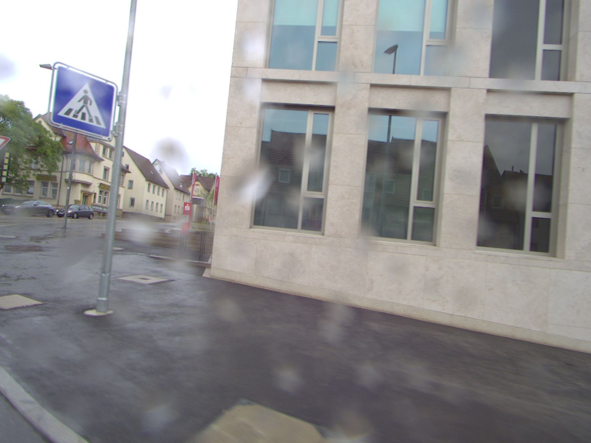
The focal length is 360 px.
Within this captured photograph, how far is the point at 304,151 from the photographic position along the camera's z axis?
9552 mm

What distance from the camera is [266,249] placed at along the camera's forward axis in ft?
30.0

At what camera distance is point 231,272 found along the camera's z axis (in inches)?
358

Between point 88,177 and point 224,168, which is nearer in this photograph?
point 224,168

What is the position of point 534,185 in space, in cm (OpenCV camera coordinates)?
(574, -83, 917)

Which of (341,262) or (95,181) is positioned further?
(95,181)

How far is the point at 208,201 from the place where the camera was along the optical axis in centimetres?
4747

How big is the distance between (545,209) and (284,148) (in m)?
6.51

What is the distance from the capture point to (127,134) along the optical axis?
512 cm

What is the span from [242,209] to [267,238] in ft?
3.23

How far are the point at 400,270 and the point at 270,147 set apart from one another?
14.5 ft

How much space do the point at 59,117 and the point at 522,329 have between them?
32.6 feet

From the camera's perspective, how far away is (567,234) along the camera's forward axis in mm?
8805

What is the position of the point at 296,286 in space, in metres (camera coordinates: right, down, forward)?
(0.00, 1.55, 9.03)

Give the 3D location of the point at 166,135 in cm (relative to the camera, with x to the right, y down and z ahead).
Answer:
(-193, -123, 538)

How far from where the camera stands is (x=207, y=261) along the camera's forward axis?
11.5 metres

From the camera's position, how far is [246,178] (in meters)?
9.28

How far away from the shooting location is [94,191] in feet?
164

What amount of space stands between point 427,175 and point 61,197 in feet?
148

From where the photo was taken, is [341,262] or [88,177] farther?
[88,177]

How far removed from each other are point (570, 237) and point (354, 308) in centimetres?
521
